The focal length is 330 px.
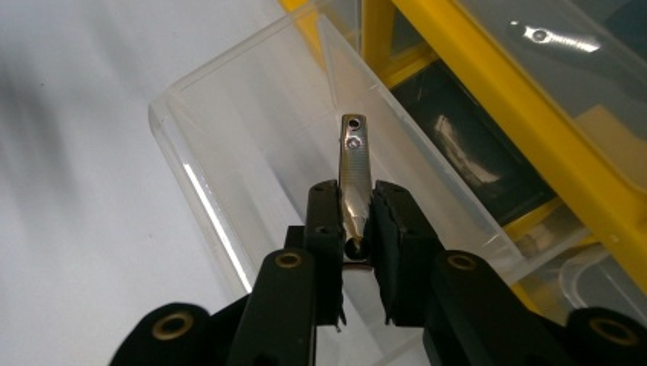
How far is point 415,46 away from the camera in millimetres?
195

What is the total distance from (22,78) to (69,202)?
127mm

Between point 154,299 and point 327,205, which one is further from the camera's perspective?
point 154,299

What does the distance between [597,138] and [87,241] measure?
0.27m

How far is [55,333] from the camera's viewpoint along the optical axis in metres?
0.21

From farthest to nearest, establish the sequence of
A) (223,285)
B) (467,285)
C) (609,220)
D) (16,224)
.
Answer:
1. (16,224)
2. (223,285)
3. (609,220)
4. (467,285)

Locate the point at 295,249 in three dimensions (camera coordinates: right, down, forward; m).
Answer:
(-0.006, 0.015, 0.073)

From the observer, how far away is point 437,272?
0.07 meters

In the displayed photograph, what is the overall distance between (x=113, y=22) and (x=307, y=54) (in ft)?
0.57

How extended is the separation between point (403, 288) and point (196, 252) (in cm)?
17.3

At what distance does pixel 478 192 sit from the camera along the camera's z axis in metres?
0.20

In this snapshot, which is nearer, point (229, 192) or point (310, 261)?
point (310, 261)

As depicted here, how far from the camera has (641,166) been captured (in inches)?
3.03

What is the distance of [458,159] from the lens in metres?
0.21

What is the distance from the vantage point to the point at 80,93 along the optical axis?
26.1 centimetres

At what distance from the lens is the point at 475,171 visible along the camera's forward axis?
20.2 centimetres

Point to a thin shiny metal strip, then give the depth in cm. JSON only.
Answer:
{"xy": [353, 173], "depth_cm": 9.3}

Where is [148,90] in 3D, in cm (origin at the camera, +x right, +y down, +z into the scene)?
(-13.4, -7.1, 25.4)
